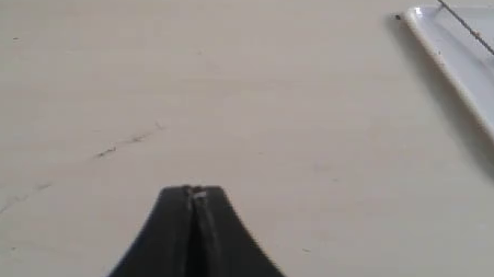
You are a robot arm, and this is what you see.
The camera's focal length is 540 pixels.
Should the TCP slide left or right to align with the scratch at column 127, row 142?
left
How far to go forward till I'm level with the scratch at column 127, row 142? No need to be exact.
0.25 m
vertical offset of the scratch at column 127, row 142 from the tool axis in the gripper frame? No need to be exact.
down 0.11 m
